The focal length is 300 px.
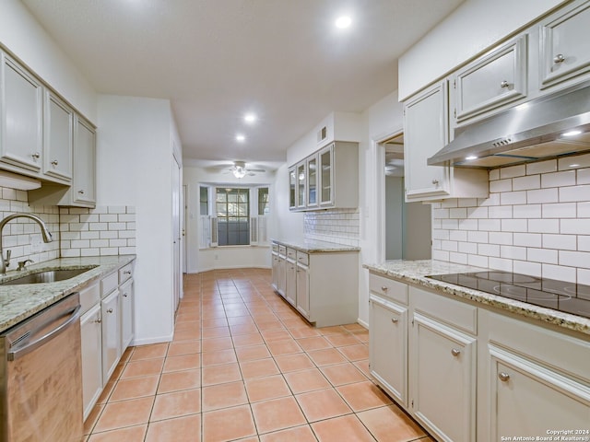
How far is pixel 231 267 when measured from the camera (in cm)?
754

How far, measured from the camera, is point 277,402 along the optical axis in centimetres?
206

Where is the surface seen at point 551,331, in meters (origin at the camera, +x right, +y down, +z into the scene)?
(0.91, 0.40, 1.07)

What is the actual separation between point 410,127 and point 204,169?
18.9ft

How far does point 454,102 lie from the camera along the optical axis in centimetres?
184

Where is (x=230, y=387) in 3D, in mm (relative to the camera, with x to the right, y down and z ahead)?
(-485, 1241, 2250)

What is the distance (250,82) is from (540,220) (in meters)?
2.40

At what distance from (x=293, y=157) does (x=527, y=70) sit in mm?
3782

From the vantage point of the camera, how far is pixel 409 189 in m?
2.21

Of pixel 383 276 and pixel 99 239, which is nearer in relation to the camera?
pixel 383 276

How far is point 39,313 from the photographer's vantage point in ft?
4.18

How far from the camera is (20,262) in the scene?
6.66 ft

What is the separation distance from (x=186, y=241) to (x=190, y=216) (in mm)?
590

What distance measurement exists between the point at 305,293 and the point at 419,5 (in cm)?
284

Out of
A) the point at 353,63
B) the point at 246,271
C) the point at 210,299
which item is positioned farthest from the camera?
the point at 246,271

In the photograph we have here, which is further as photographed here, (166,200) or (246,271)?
(246,271)

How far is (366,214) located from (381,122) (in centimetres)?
99

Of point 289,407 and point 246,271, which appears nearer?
point 289,407

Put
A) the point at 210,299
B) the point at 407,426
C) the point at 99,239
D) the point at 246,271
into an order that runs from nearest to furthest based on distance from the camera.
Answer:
the point at 407,426 < the point at 99,239 < the point at 210,299 < the point at 246,271

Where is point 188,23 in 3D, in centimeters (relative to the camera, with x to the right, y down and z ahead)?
(-67, -124, 189)

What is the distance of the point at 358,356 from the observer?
2727 mm

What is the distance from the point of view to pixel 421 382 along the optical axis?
1.69 meters

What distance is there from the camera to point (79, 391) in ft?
5.19
